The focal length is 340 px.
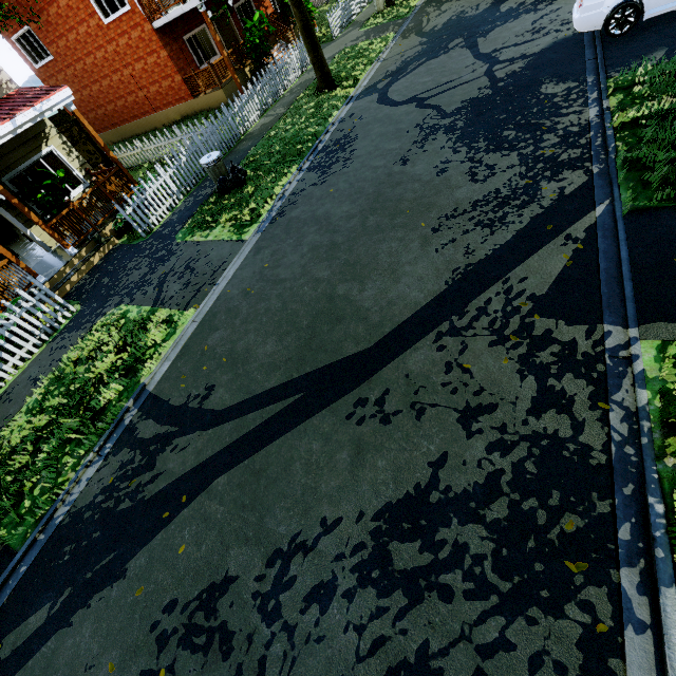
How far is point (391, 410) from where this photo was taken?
421 cm

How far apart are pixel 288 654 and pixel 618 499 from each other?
3275mm

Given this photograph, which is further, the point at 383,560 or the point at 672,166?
the point at 672,166

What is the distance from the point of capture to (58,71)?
737 inches

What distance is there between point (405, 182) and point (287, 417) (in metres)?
5.65

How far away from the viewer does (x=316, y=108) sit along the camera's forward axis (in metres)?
12.5

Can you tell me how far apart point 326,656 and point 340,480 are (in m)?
1.49

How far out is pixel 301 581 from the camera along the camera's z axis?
3408mm

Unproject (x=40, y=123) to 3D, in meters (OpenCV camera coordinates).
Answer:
(-9.36, -6.77, 10.64)

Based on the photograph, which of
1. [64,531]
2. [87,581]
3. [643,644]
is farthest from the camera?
[64,531]

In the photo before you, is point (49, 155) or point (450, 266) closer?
point (450, 266)

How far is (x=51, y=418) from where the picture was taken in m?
6.39

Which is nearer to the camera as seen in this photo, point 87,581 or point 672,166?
point 87,581

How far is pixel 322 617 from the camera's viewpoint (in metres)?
3.17

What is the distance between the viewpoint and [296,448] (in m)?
4.33

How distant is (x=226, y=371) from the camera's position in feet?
18.6

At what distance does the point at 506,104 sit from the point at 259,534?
998cm

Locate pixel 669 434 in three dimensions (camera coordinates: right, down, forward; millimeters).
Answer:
(3006, 877, 3068)

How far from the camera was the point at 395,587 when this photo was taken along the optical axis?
3121 millimetres

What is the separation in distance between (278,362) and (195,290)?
136 inches

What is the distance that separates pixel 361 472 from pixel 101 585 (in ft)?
11.4

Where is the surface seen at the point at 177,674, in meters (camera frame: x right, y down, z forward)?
(-1.56, 3.27, 3.29)

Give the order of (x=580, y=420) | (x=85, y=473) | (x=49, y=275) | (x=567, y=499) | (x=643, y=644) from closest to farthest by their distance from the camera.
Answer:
(x=643, y=644), (x=567, y=499), (x=580, y=420), (x=85, y=473), (x=49, y=275)
